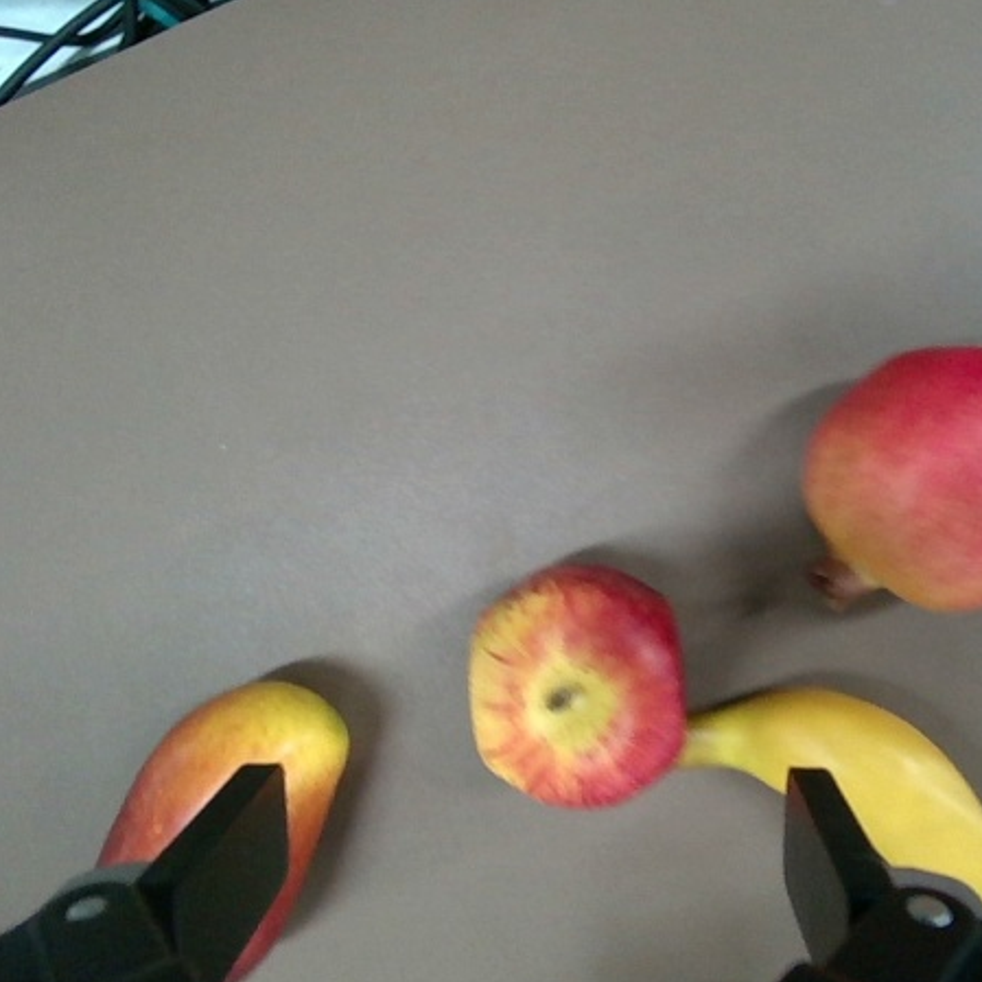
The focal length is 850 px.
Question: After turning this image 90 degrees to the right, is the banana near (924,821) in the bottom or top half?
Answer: bottom

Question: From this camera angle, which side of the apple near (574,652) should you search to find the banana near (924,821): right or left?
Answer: right

